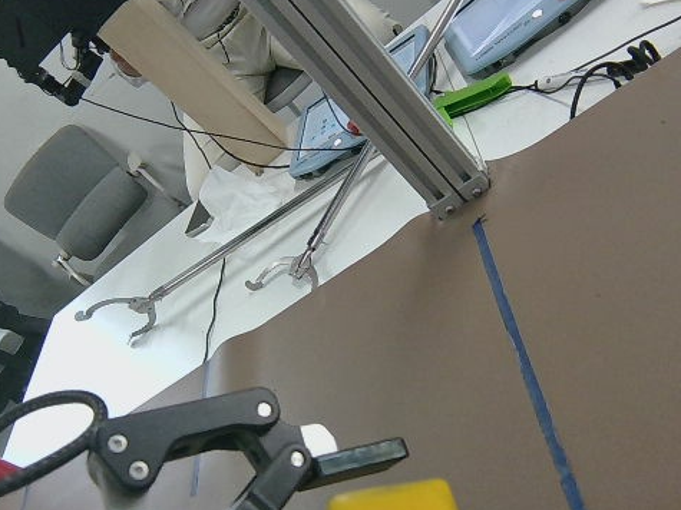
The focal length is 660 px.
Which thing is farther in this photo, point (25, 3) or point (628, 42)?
point (25, 3)

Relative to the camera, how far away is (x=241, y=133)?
1.29 m

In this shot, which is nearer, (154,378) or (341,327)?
(341,327)

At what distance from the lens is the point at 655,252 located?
0.50 metres

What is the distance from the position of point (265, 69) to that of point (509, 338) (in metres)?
1.28

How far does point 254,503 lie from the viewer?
0.738 ft

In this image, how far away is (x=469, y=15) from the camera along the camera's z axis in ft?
3.53

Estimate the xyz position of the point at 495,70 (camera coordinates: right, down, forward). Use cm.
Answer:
(22.7, -27.0, 98.7)

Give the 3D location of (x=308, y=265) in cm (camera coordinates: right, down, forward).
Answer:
(-4.8, 1.7, 101.3)

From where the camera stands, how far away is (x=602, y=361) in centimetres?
47.7

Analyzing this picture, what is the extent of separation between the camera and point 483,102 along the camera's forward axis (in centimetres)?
95.2

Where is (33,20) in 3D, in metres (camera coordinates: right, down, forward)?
(-0.519, -0.396, 1.137)

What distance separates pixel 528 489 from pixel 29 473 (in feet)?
1.12

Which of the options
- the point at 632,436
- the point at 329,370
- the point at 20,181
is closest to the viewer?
the point at 632,436

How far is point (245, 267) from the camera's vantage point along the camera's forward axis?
3.777 ft

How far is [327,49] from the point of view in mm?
566

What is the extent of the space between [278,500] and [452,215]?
49.4cm

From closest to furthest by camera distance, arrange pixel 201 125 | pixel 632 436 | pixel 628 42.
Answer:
1. pixel 632 436
2. pixel 628 42
3. pixel 201 125

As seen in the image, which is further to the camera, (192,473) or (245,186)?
(245,186)

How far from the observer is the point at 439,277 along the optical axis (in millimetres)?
648

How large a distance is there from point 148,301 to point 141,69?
422 mm

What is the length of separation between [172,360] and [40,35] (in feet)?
1.97

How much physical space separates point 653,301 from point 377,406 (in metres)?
0.25
